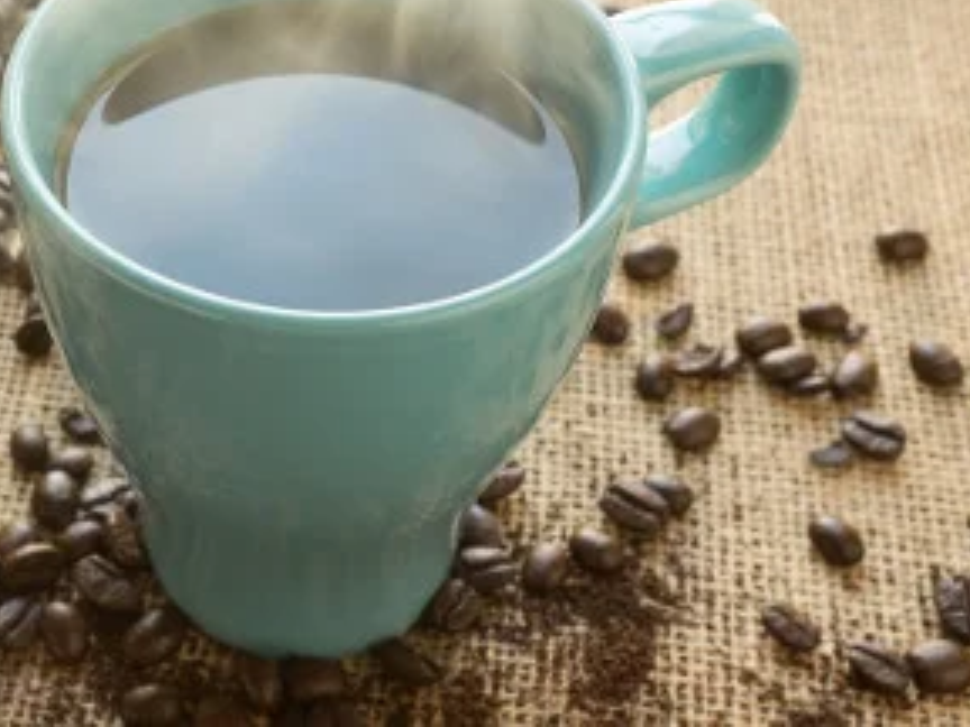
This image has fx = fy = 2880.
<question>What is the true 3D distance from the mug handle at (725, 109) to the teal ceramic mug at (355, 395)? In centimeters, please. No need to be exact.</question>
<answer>9 centimeters</answer>
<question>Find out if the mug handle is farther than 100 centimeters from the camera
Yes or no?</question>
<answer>no</answer>
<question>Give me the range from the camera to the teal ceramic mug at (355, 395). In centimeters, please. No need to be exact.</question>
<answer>41 centimeters</answer>
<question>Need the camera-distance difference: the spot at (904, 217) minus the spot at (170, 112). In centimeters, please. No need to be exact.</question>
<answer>11 centimeters</answer>
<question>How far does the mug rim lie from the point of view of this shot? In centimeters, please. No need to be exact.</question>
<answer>40 centimeters</answer>
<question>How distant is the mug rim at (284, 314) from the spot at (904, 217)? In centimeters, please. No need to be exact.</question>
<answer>21 centimeters</answer>
